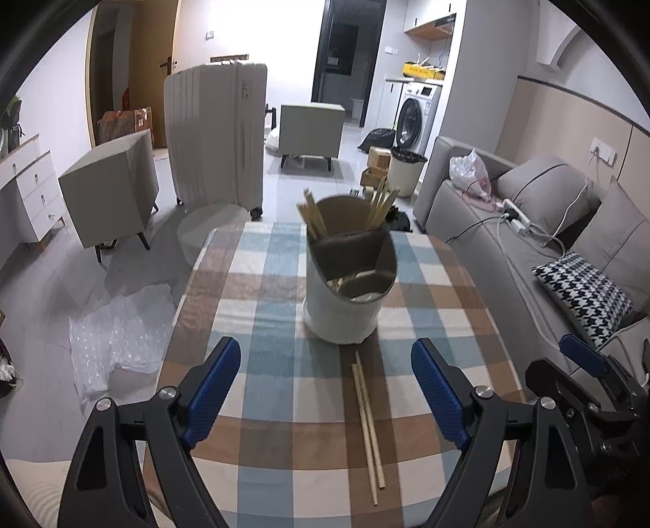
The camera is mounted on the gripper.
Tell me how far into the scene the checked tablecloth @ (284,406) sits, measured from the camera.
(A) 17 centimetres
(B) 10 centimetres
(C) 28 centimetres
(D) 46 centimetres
(C) 28 centimetres
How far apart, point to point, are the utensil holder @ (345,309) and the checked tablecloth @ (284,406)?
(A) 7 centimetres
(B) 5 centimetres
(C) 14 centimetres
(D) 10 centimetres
(C) 14 centimetres
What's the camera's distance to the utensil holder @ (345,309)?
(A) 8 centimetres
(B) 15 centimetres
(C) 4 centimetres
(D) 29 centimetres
(D) 29 centimetres
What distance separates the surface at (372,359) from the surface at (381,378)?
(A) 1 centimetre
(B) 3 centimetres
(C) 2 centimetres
(B) 3 centimetres
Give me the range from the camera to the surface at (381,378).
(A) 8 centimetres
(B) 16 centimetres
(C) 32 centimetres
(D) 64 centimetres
(C) 32 centimetres
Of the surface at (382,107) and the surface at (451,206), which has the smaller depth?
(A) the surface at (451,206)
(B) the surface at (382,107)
(A) the surface at (451,206)
